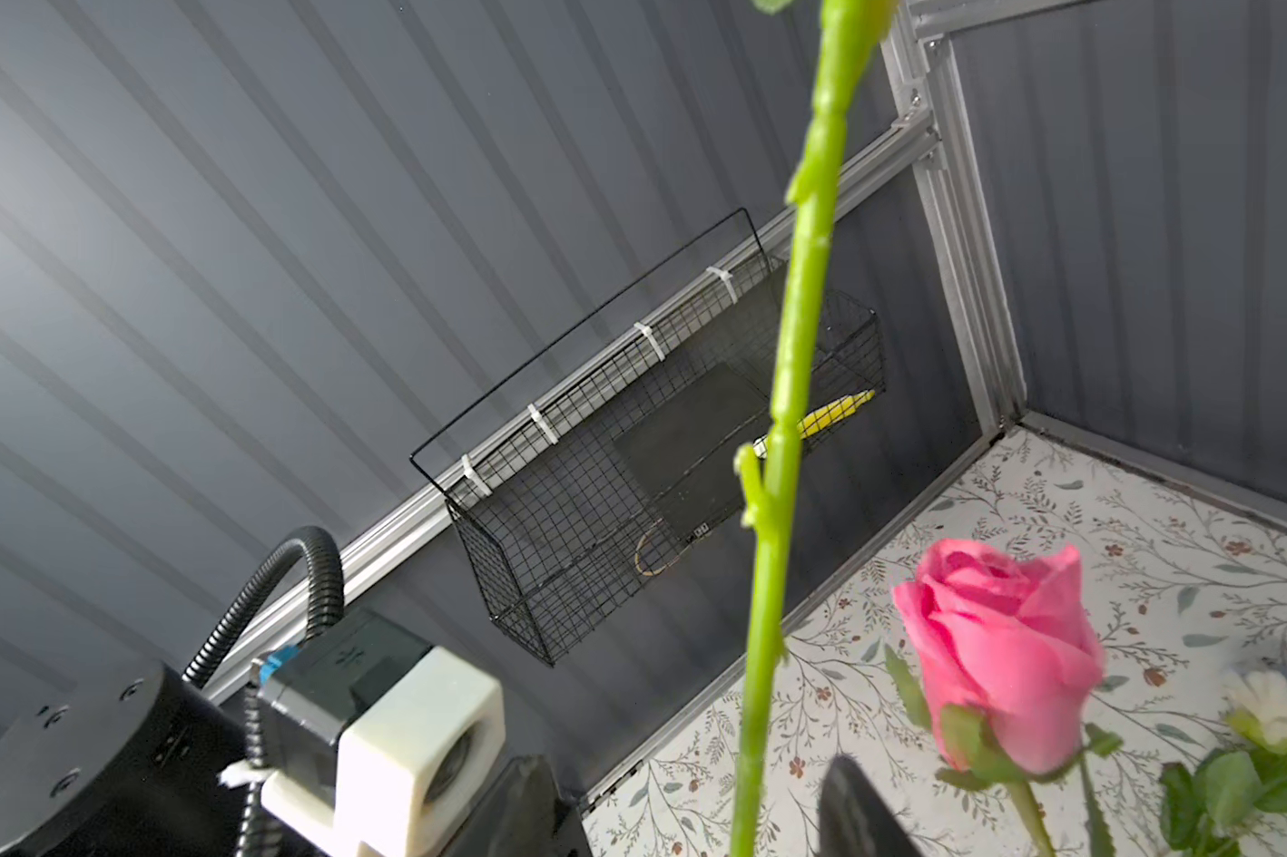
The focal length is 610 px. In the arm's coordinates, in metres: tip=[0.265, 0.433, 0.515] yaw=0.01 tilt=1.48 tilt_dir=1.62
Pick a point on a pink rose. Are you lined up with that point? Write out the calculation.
Pink rose: at (998, 628)
Where the gripper would land if lowered straight down: below the picture
Gap right in the picture ≈ 0.061 m
Gap up in the picture ≈ 0.051 m
Picture right, in the arm's axes = (cos(yaw), sin(yaw)) = (cos(0.01), sin(0.01)) = (1.000, 0.010)
Picture up, in the arm's axes = (-sin(yaw), cos(yaw)) = (-0.010, 1.000)
Move = gap right × picture right + gap up × picture up = 0.061 × (1.000, 0.010) + 0.051 × (-0.010, 1.000) = (0.060, 0.052) m
Goal = tip + move = (0.265, 0.433) + (0.060, 0.052) = (0.325, 0.485) m
Length of the move = √(0.060² + 0.052²) = 0.079 m
Lined up (within 0.02 m)? 0.079 ≥ 0.02, so no
